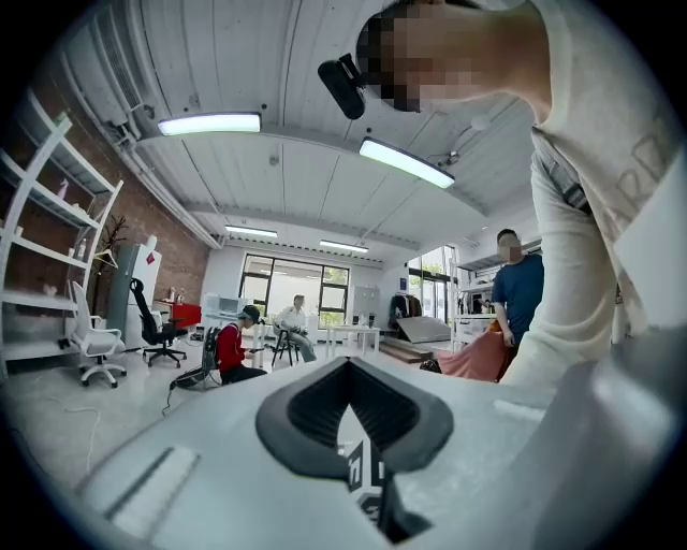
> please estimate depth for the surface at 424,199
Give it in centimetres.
About 244.7 cm
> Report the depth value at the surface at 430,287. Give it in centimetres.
About 660.2 cm
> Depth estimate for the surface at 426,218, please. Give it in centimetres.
About 298.5 cm
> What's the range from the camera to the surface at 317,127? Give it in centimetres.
About 142.3 cm
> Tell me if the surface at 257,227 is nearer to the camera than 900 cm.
Yes
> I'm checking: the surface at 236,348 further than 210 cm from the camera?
No
